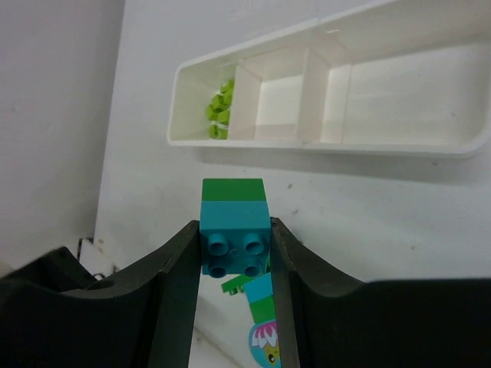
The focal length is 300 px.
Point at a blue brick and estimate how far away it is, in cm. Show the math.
Position in the image: (234, 226)
Opposite edges: (235, 201), (235, 274)
Size in the image = 274 - 201 = 73 px
True size ≈ 3.5 cm
Distance = focal length * true size / size in the image = 300 * 3.5 / 73 = 14.4 cm
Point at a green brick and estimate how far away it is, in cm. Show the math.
Position in the image: (217, 189)
Opposite edges: (202, 190), (264, 189)
Size in the image = sqrt((264 - 202)^2 + (190 - 189)^2) = 62 px
True size ≈ 3.2 cm
Distance = focal length * true size / size in the image = 300 * 3.2 / 62 = 15.5 cm
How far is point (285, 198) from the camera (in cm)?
30.8
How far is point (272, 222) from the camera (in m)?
0.14
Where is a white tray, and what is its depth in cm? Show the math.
Position in the image: (389, 78)
Opposite edges: (329, 19), (329, 151)
Size in the image = 151 - 19 = 132 px
True size ≈ 9.7 cm
Distance = focal length * true size / size in the image = 300 * 9.7 / 132 = 22.0 cm
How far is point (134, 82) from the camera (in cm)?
59.6
